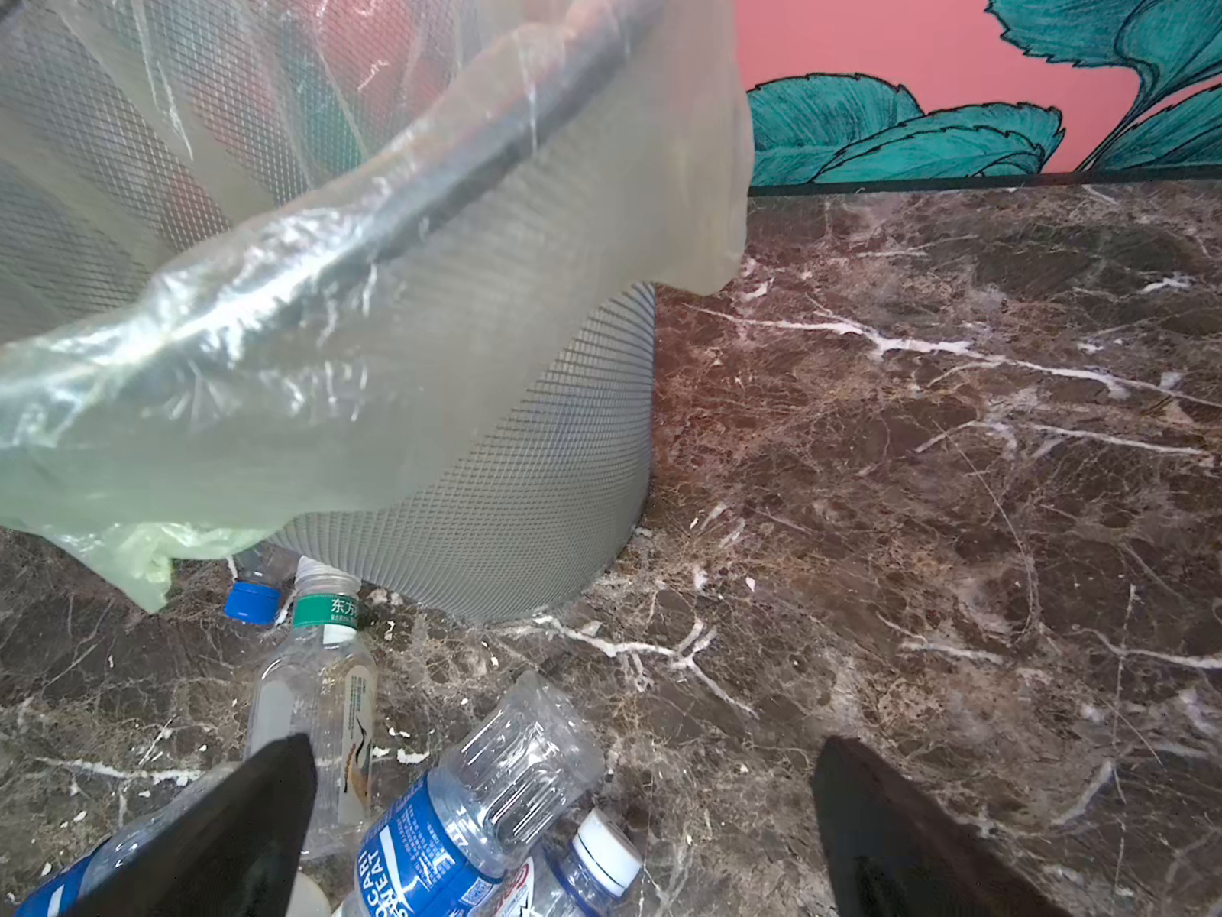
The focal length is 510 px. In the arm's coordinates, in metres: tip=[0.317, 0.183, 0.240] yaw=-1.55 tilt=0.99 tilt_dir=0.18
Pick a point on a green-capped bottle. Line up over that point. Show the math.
Green-capped bottle: at (318, 676)
Spot straight below the gripper: (649, 776)
Offset right in the picture ≈ -0.180 m
Offset up in the picture ≈ 0.048 m
Picture right, in the arm's axes = (cos(yaw), sin(yaw)) = (cos(-1.55), sin(-1.55)) = (0.021, -1.000)
Picture up, in the arm's axes = (-sin(yaw), cos(yaw)) = (1.000, 0.021)
Move = offset right × picture right + offset up × picture up = -0.180 × (0.021, -1.000) + 0.048 × (1.000, 0.021) = (0.044, 0.181) m
Target = tip + move = (0.317, 0.183) + (0.044, 0.181) = (0.361, 0.364) m
Length of the move = √(0.044² + 0.181²) = 0.186 m
Lined up before moving (within 0.02 m)? 0.186 ≥ 0.02, so no
